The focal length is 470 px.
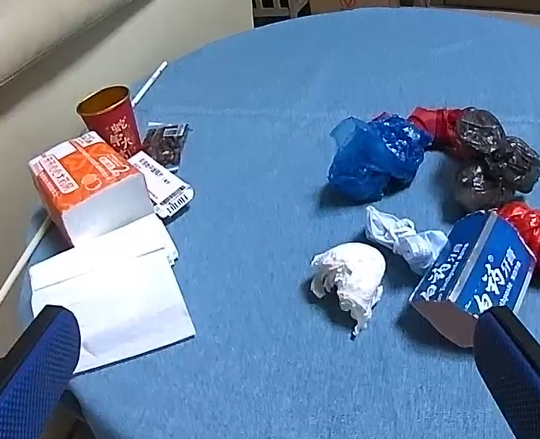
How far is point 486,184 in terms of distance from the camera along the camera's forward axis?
365 millimetres

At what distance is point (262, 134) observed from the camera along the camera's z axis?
55.4 centimetres

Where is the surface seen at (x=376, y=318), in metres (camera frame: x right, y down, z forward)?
(0.079, 0.075, 0.338)

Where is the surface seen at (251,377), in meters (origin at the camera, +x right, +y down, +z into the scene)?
(-0.013, 0.113, 0.319)

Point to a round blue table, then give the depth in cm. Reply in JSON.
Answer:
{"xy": [312, 414], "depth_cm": 29.0}

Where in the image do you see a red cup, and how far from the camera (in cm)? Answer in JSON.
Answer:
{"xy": [109, 116], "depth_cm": 50.5}

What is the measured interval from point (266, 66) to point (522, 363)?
2.210 ft

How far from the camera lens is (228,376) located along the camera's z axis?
322 millimetres

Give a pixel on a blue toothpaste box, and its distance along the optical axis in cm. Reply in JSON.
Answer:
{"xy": [473, 277], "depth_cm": 28.7}

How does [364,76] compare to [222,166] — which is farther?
[364,76]

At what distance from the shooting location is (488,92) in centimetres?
54.3

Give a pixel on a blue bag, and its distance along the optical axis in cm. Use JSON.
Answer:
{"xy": [377, 153], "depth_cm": 40.8}

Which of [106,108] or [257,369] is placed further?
[106,108]

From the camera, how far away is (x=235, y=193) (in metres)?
0.478

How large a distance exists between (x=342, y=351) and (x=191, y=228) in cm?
20.0

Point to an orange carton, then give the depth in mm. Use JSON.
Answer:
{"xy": [89, 188], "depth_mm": 395}

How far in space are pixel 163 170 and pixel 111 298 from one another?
0.593ft

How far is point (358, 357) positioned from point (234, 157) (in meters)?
0.288

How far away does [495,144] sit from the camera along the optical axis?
14.76 inches

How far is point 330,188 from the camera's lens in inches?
17.97

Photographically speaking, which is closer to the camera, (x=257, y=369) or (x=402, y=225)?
(x=257, y=369)

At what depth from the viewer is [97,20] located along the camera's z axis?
0.630 metres
